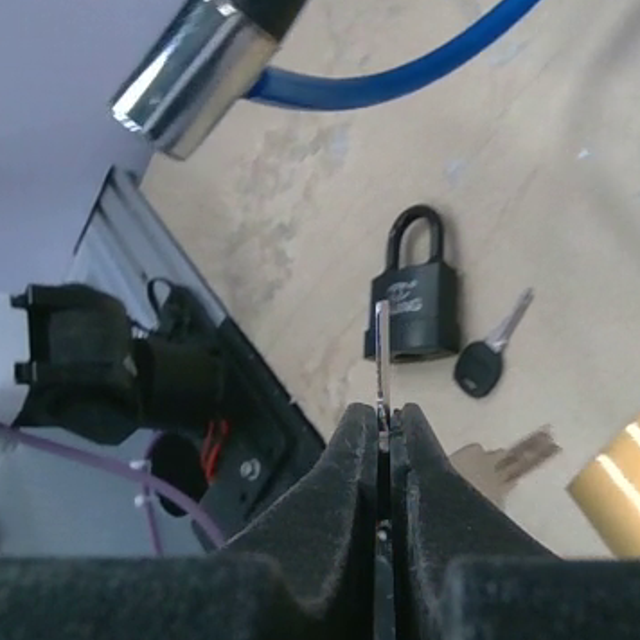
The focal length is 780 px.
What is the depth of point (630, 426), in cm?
33.2
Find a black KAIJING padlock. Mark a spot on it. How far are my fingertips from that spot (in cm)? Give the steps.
Where the fingertips would meet: at (385, 418), depth ≈ 15.0 cm
Black KAIJING padlock: at (419, 288), depth ≈ 41.7 cm
Forward = object depth - fingertip depth = 41.7 - 15.0 = 26.7 cm
Right of the fingertips ≈ 1.5 cm
Down from the fingertips ≈ -4.2 cm
Straight-line distance = √(forward² + right² + down²) = √(26.7² + 1.5² + (-4.2)²) = 27.1 cm
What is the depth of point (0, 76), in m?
0.639
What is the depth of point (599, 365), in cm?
36.4
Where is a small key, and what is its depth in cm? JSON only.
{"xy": [477, 369], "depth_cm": 40.7}
